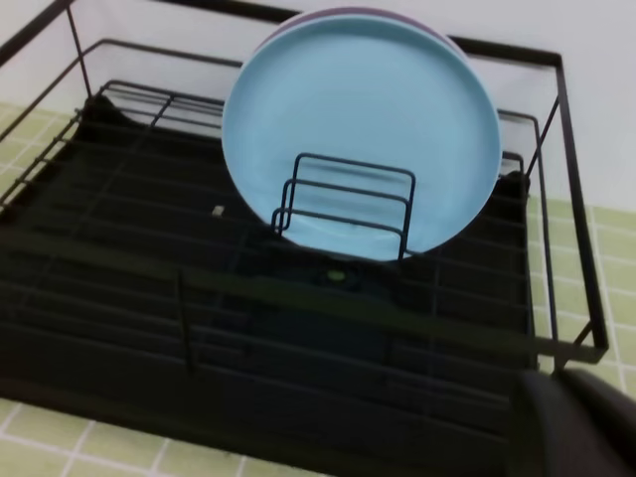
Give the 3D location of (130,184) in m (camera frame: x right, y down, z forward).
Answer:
(-0.155, -0.063, 0.532)

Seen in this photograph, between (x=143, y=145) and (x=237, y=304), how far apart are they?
0.721 ft

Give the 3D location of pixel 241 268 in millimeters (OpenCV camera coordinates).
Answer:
(-50, 10, 466)

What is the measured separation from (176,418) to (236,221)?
0.184 meters

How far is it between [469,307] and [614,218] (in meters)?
0.210

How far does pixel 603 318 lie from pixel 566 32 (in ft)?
0.893

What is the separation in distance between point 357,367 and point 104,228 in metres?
0.235

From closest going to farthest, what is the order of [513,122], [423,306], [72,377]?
1. [72,377]
2. [423,306]
3. [513,122]

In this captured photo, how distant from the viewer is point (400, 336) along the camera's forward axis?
1.412 feet

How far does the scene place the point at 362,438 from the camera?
374mm

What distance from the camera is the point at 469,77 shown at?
0.387 metres

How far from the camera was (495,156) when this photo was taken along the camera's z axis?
0.413m

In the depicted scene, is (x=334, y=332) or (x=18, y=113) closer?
(x=334, y=332)

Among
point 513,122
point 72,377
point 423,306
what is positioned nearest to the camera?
point 72,377

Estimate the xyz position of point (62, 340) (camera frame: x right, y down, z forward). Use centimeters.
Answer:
(-16.4, 5.6, 40.9)

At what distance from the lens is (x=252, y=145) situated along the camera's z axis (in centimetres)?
45.0

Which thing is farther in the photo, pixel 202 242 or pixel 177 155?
pixel 177 155

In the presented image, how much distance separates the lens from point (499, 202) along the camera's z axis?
0.530 m

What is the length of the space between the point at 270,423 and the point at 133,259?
138mm

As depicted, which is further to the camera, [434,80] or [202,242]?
[202,242]

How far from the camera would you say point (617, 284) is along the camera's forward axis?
503mm

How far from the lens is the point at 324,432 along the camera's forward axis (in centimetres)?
37.4

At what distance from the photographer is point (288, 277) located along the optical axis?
0.464m
